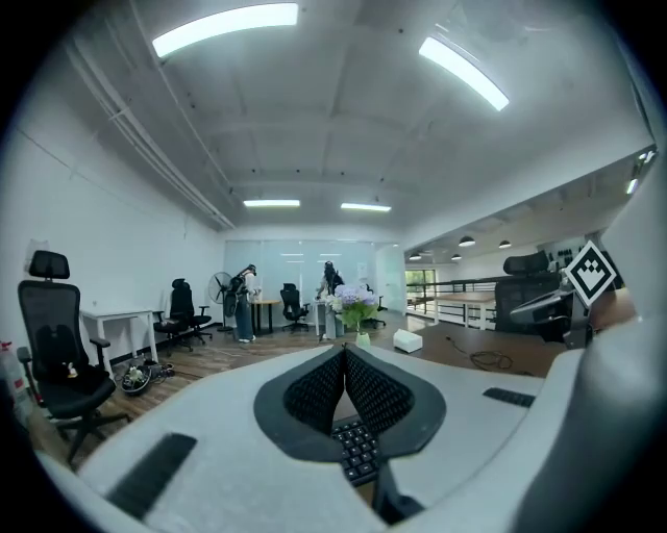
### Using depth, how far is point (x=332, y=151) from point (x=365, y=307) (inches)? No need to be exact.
134

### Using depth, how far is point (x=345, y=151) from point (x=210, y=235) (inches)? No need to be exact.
149

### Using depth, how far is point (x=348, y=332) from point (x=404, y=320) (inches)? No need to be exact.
69

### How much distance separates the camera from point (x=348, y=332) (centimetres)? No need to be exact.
316

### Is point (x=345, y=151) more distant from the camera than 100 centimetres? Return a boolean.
True

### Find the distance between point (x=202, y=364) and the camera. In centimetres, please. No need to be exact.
152

